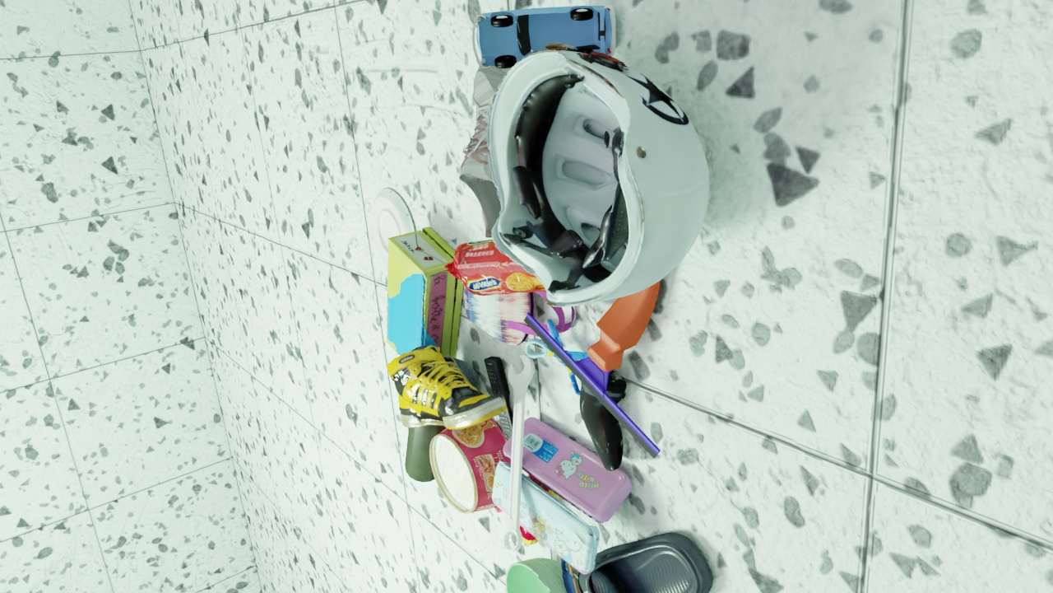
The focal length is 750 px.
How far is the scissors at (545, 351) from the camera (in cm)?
100.0
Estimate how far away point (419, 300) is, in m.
1.209
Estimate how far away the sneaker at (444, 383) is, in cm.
114.4
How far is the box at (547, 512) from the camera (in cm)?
104.0
